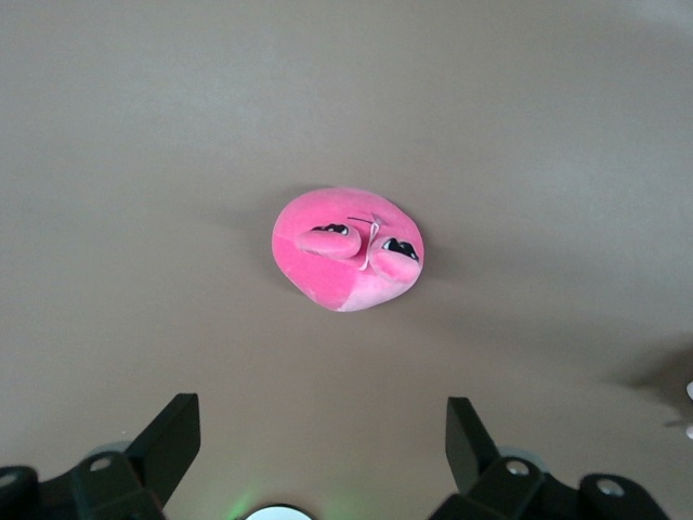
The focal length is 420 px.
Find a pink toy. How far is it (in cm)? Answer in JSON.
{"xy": [347, 260], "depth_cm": 43.8}
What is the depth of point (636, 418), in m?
0.623
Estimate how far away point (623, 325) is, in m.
0.592
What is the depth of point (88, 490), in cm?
9.5
